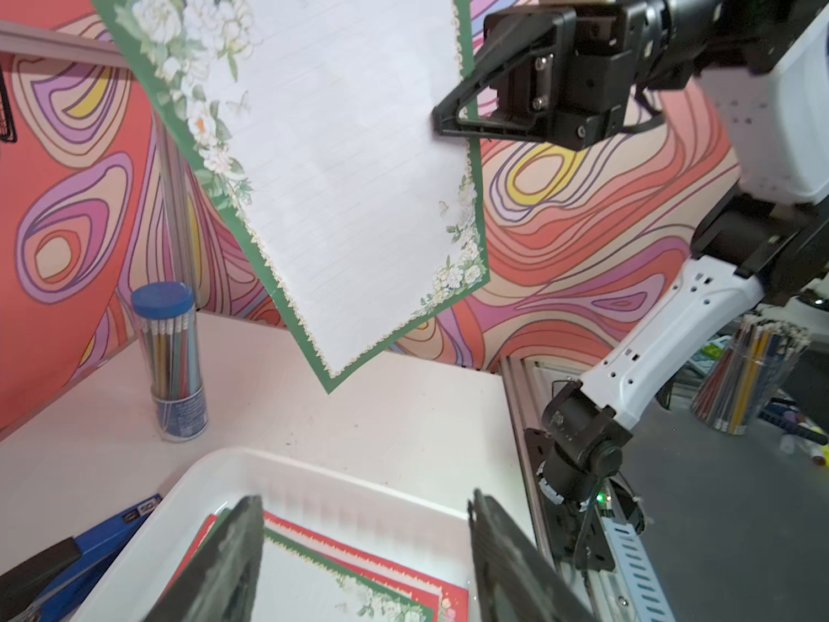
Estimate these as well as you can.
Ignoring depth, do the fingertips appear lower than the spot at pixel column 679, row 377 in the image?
Yes.
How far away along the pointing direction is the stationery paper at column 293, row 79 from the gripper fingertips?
0.152 m.
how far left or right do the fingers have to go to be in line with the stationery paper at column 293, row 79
0.035 m to the left.
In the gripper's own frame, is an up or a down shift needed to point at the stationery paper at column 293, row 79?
Up.
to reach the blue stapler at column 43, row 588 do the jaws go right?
No.
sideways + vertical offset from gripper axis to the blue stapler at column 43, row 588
0.280 m to the left; 0.262 m down.
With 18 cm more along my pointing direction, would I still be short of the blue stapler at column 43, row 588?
No.
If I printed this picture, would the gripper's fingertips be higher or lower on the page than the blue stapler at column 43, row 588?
Higher.
